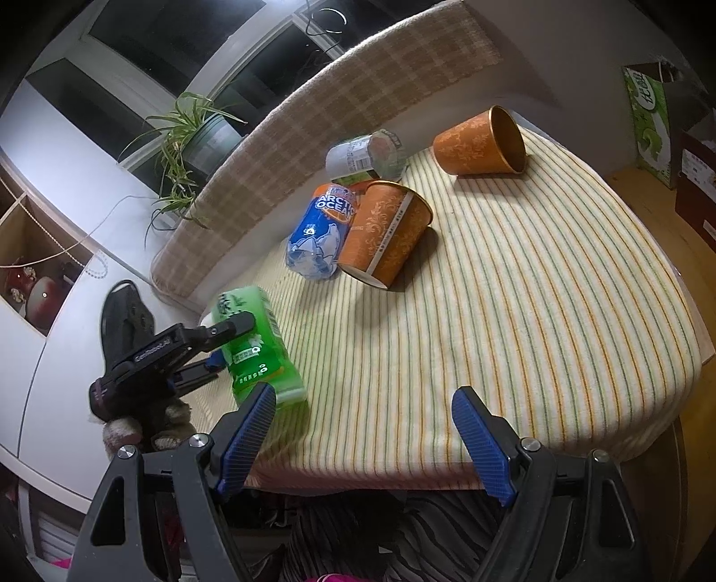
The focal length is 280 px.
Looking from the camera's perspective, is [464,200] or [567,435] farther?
[464,200]

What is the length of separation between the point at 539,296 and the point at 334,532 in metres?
0.421

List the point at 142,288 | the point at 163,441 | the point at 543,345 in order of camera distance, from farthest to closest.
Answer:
the point at 142,288 > the point at 163,441 > the point at 543,345

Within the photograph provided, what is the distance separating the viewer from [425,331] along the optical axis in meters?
0.210

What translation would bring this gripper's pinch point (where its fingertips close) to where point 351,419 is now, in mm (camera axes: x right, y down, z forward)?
(-8, 52, 81)

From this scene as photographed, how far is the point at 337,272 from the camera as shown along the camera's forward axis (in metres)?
0.336

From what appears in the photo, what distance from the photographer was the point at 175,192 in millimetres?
408

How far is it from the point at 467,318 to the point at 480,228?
0.091 m

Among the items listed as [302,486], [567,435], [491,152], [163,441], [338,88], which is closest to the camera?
[567,435]

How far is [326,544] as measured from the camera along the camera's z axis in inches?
12.09

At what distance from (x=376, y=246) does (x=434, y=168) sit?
18.8 cm

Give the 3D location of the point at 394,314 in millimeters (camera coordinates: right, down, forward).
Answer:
(30, 4, 241)

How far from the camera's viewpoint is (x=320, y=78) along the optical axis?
0.301m

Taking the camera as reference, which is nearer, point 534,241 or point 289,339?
point 534,241

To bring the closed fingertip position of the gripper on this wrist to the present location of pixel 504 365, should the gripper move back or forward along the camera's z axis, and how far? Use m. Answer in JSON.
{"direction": "forward", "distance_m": 0.026}

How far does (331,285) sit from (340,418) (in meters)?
0.164

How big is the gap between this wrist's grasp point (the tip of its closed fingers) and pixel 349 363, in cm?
11.6

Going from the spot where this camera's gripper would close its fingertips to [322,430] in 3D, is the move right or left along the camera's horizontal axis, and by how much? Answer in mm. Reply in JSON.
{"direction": "left", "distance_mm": 33}

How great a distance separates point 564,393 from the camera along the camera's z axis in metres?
0.121

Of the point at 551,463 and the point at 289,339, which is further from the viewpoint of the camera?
the point at 289,339

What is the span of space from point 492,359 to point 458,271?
0.277ft

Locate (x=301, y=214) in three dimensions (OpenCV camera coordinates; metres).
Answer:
(-0.112, -0.185, 0.504)

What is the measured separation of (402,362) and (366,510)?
1.038 ft

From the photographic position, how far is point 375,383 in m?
0.215

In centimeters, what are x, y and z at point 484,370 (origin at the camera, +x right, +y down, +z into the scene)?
(8.1, 3.9, 16.3)

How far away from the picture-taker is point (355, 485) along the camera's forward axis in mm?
200

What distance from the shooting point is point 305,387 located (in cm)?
26.5
